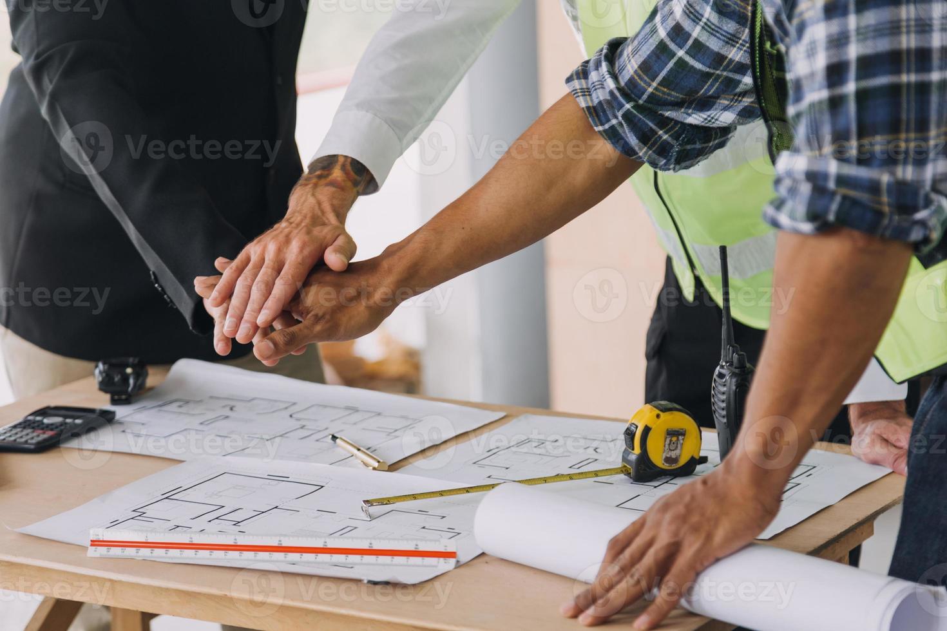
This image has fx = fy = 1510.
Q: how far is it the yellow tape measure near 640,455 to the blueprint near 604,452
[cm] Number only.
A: 11
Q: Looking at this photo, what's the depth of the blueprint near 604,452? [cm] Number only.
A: 147
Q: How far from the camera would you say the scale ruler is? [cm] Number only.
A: 123
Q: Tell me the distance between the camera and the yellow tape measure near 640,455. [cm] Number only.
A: 136
